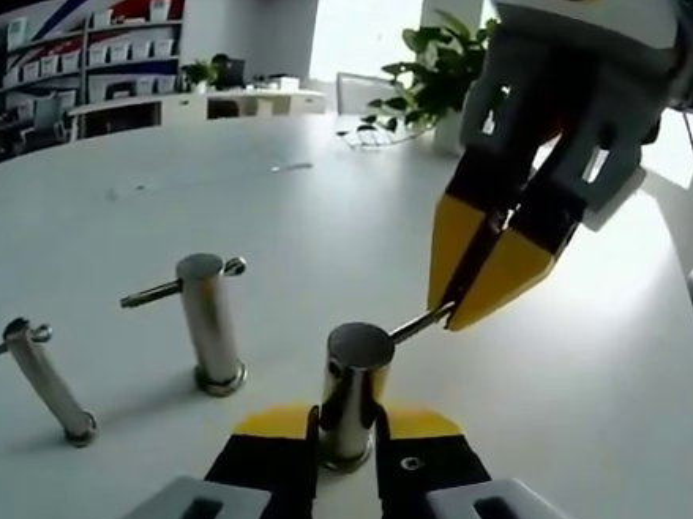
Q1. Which is farther away in this picture, the shaft @ <349, 384> or the surface at <294, 65>?
A1. the surface at <294, 65>

Q2. Which is farther away in this picture, the surface at <319, 243> or the surface at <231, 106>?
A2. the surface at <231, 106>

Q3. Which is farther away in this picture, the surface at <155, 488> or the surface at <439, 41>?
A3. the surface at <439, 41>

Q4. Which is farther away in this picture, the surface at <112, 49> or the surface at <188, 40>?
A4. the surface at <188, 40>

Q5. How far from the shaft @ <349, 384> is the surface at <294, 65>?
A5. approx. 4.84 m

Q6. Measure how far the surface at <439, 41> and the surface at <112, 49> are from each other.
A6. approx. 4.64 m

